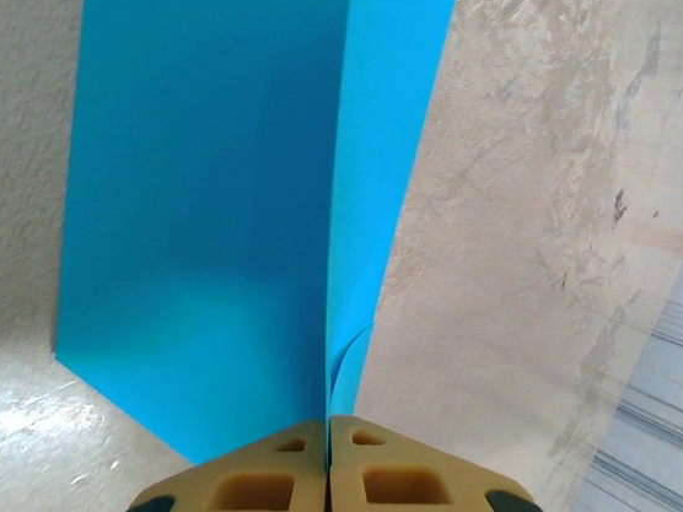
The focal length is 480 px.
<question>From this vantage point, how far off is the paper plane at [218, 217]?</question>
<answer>Around 4.4 in.</answer>
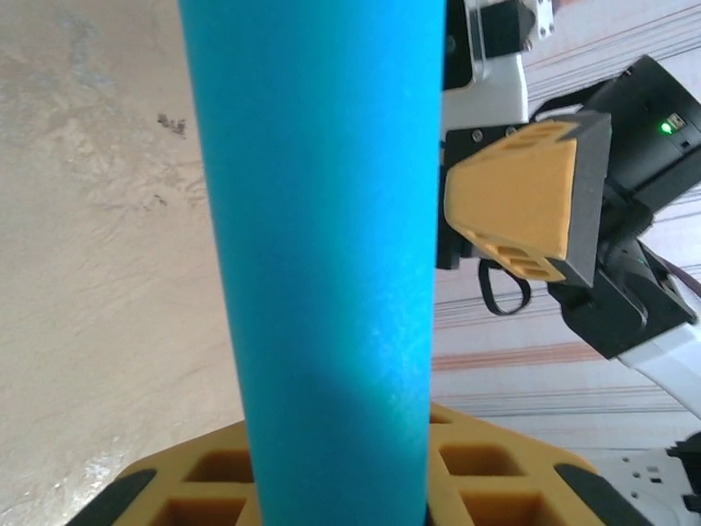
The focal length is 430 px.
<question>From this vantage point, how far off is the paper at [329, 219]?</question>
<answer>Around 1.6 in.</answer>
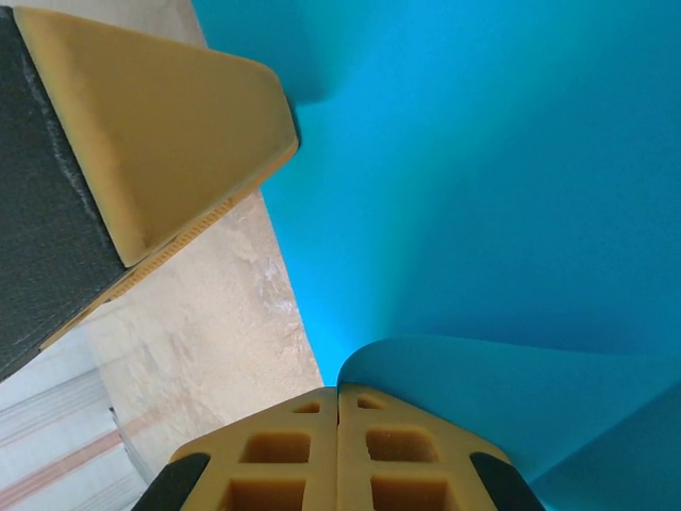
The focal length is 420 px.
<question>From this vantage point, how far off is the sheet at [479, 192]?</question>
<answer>Around 2.7 in.</answer>
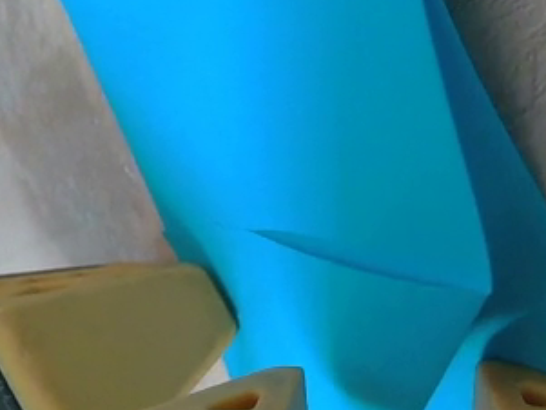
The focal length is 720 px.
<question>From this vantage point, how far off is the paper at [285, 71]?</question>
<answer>Around 3.7 in.</answer>
